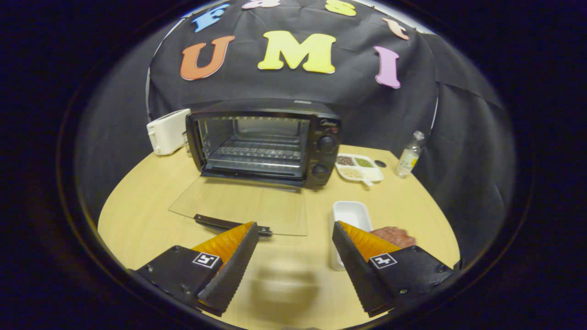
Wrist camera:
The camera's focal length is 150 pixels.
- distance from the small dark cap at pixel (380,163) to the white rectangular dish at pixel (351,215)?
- About 33.3cm
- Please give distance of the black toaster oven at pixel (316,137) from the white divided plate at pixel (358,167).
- About 23.7cm
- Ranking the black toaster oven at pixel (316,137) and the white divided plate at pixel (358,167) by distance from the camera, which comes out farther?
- The white divided plate
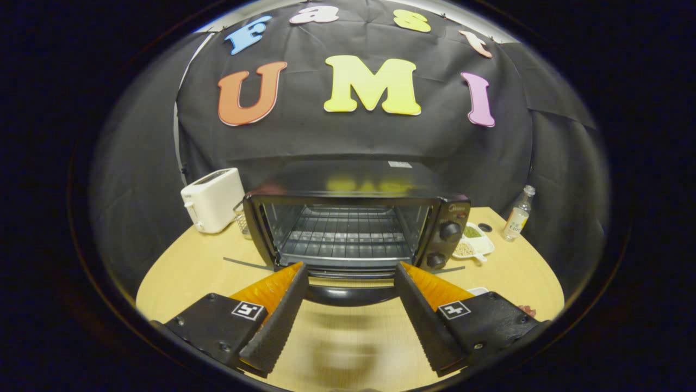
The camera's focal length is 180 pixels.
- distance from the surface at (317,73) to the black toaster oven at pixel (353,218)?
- About 58.9cm
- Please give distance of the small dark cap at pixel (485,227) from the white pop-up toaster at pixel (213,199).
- About 81.5cm
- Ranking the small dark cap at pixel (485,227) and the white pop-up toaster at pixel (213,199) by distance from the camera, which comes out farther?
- The small dark cap
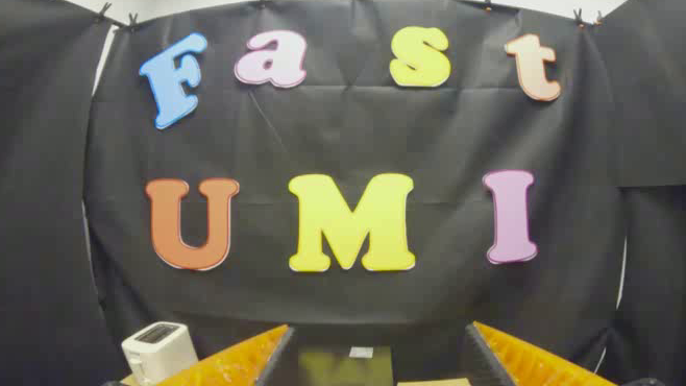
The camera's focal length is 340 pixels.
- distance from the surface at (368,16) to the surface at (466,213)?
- About 77.9cm
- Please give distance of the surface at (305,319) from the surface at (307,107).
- About 69.0cm
